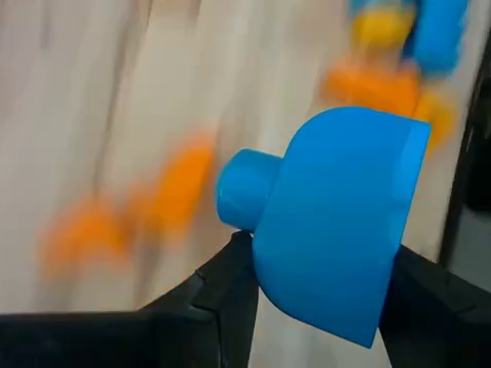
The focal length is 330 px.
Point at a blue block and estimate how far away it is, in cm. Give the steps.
Location: (322, 199)
Endpoints: (282, 310), (337, 109)
Span in pixels = sqrt((337 - 282)^2 + (310 - 109)^2) = 208 px
Physical span ≈ 5.7 cm
Depth = focal length * physical span / span in pixels = 330 * 5.7 / 208 = 9.0 cm
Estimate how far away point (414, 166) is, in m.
0.085
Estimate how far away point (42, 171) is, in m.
0.304
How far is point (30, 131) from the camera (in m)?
0.300
